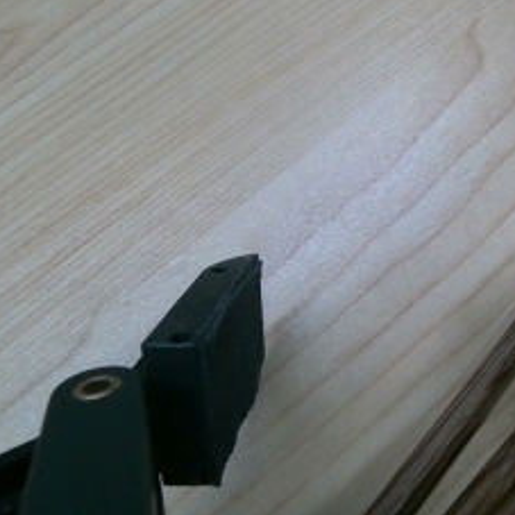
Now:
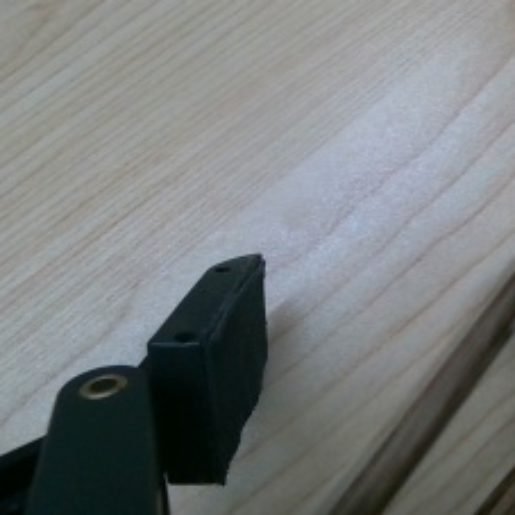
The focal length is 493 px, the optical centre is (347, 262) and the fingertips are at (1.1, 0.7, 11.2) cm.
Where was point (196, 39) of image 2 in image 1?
[161, 64]
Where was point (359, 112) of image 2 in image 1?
[320, 137]
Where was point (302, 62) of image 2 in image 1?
[266, 87]
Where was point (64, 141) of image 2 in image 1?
[27, 166]
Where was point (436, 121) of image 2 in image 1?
[396, 146]
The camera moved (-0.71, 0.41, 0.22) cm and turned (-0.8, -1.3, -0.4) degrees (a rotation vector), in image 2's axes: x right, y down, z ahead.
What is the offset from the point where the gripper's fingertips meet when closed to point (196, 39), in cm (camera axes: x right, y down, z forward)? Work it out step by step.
Match in image 1: (161, 64)
Lens distortion: small
With the camera's turn undone = (161, 64) rotated by (0.8, 1.3, 0.4) degrees = (174, 56)
Shift in x = 174 - 196 = -22 px
Pixels from centre = 174 - 347 = -173 px
Depth = (focal length · move right - pixels from centre · move ahead) / shift = (493 · (-0.71) - (-173) · 0.22) / (-22) = (-350.03 - (-38.06)) / (-22) = -311.97 / (-22) = 14.2 cm
Right of the camera = (x - centre x) · depth / focal length = (196 - 347) · 14.2 / 493 = -4.3 cm
Down from the camera = (y - centre y) · depth / focal length = (39 - 262) · 14.2 / 493 = -6.4 cm
From the fingertips = (right, down, depth) - fingertips = (-4.3, -6.4, 14.2) - (1.1, 0.7, 11.2) = (-5.4, -7.1, 3.0) cm
Between the fingers? no
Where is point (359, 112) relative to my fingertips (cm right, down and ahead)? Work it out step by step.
Match in image 1: (320, 137)
Lens distortion: small
With the camera's turn undone = (320, 137) rotated by (0.8, 1.3, 0.4) degrees = (332, 130)
Shift in x = 332 - 359 = -27 px
Pixels from centre = 332 - 347 = -15 px
Depth = (focal length · move right - pixels from centre · move ahead) / shift = (493 · (-0.71) - (-15) · 0.22) / (-27) = (-350.03 - (-3.3)) / (-27) = -346.73 / (-27) = 12.8 cm
Right of the camera = (x - centre x) · depth / focal length = (359 - 347) · 12.8 / 493 = 0.3 cm
Down from the camera = (y - centre y) · depth / focal length = (112 - 262) · 12.8 / 493 = -3.9 cm
From the fingertips = (right, down, depth) - fingertips = (0.3, -3.9, 12.8) - (1.1, 0.7, 11.2) = (-0.8, -4.6, 1.6) cm
Between the fingers? no
